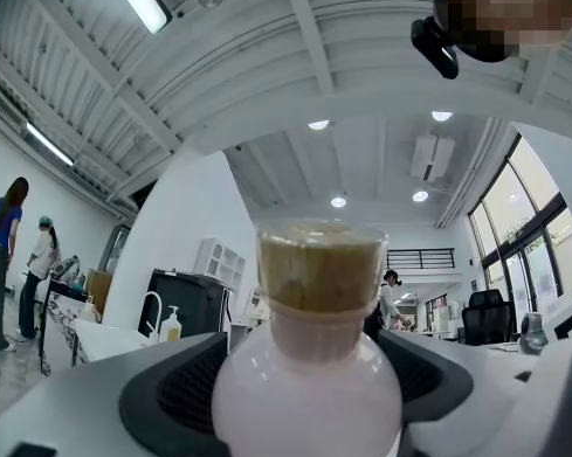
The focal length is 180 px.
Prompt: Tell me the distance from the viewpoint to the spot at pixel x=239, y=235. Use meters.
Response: Roughly 3.77 meters.

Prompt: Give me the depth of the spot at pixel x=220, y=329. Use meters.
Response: Roughly 1.35 meters.

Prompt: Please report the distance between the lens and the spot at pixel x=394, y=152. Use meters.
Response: Roughly 4.74 meters.

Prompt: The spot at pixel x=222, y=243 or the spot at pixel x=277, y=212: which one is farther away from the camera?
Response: The spot at pixel x=277, y=212.

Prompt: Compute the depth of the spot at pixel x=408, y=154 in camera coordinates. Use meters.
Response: Roughly 4.63 meters.

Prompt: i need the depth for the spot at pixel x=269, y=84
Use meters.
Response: Roughly 1.38 meters.

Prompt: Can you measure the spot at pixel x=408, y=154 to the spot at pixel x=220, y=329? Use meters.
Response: Roughly 6.35 meters.

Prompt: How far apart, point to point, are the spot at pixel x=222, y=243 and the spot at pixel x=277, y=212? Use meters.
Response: Roughly 4.93 meters.

